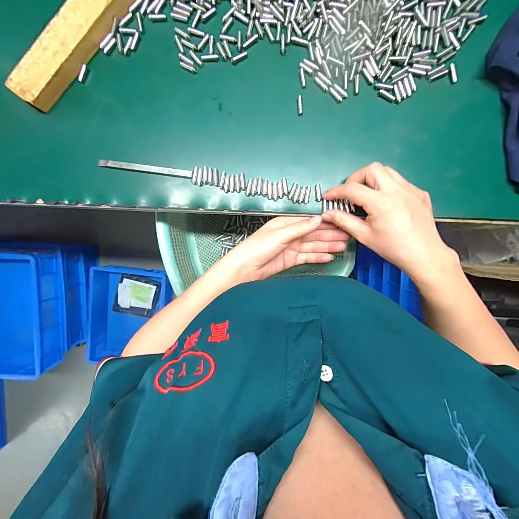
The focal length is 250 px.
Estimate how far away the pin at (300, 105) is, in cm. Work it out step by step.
Edge pixels: (299, 94), (300, 115)
Physical size ≈ 2.6 cm
Size in pixels = √((300 - 299)² + (115 - 94)²) = 21 px
Distance = focal length × physical size / size in pixels = 250 × 2.6 / 21 = 31.0 cm
